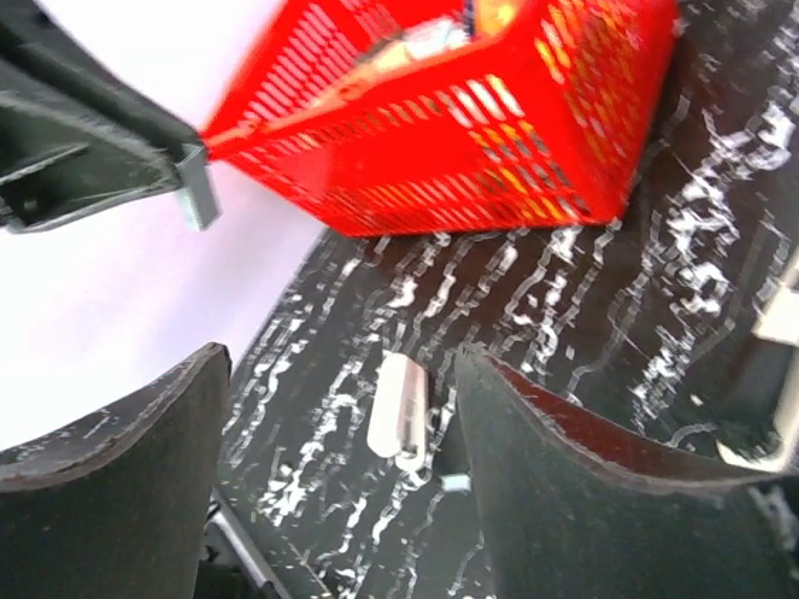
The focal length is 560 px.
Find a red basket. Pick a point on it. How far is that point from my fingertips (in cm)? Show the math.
Where the fingertips would meet: at (343, 361), depth ~ 14.9 cm
Red basket: at (513, 129), depth ~ 41.6 cm
Ahead = object depth - fingertip depth = 41.6 - 14.9 = 26.7 cm
Right of the fingertips ~ 12.4 cm
Down from the fingertips ~ -13.8 cm
Total distance = sqrt(ahead**2 + right**2 + down**2) = sqrt(26.7**2 + 12.4**2 + (-13.8)**2) = 32.5 cm
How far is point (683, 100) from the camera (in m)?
0.517
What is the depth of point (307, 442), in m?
0.627
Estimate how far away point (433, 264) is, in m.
0.637
